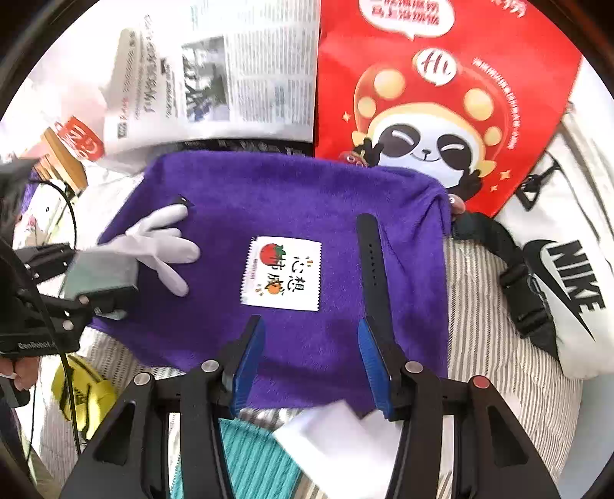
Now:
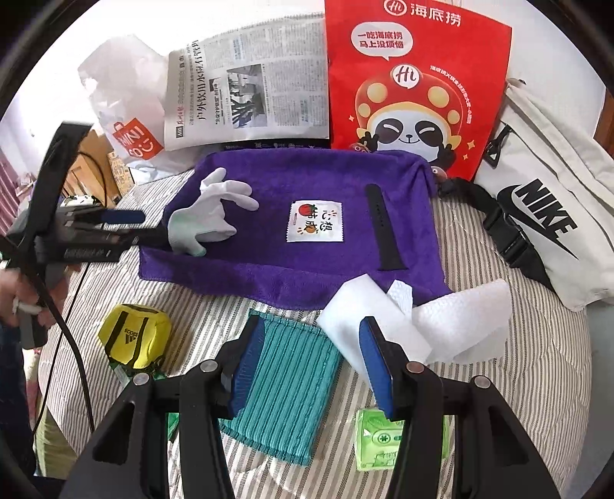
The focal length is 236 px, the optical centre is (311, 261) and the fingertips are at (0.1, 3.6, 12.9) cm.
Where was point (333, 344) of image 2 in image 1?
[293, 459]
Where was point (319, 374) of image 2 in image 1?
[278, 484]
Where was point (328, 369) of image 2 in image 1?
[288, 480]
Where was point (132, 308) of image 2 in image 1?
[77, 364]
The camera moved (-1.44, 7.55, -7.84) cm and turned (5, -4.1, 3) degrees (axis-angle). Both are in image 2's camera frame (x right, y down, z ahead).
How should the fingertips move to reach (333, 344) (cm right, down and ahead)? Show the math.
Same point in image 1: (293, 459)
Lens distortion: too large to triangulate
Estimated depth: about 18.8 cm
Right of the camera: about 1.8 cm
Down from the camera: about 6.9 cm
From the fingertips = (right, down, depth) - fingertips = (1.8, 6.9, 18.8) - (0.1, 3.6, 12.9) = (1.7, 3.3, 5.9) cm
Would closing now pinch that exact spot? no
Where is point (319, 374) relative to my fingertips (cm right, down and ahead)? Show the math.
Same point in image 1: (278, 484)
Lens distortion: too large to triangulate
Estimated depth: about 17.2 cm
Right of the camera: about 0.6 cm
Down from the camera: about 9.0 cm
From the fingertips = (right, down, depth) - fingertips = (0.6, 9.0, 17.2) - (0.1, 3.6, 12.9) = (0.5, 5.4, 4.3) cm
Would closing now pinch that exact spot? no
